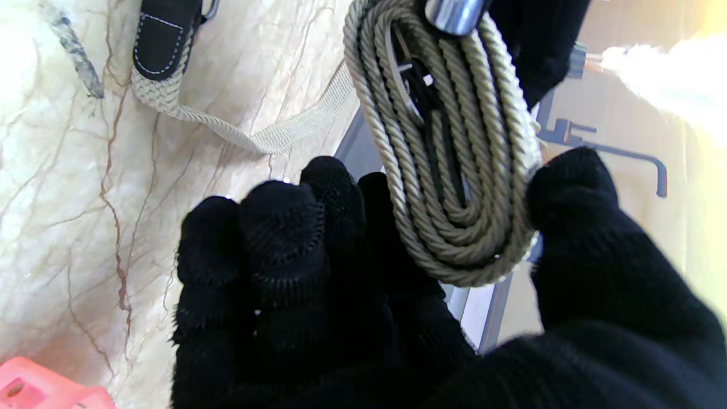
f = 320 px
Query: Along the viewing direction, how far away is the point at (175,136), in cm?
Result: Its depth is about 22.2 centimetres.
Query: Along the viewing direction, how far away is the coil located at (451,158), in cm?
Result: Its depth is about 9.5 centimetres.
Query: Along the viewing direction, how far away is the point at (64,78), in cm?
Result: Its depth is about 14.9 centimetres.
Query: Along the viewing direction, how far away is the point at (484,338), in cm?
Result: Its depth is about 36.6 centimetres.
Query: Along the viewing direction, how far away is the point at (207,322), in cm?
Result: Its depth is about 7.6 centimetres.
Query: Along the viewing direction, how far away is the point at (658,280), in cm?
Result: Its depth is about 5.5 centimetres.
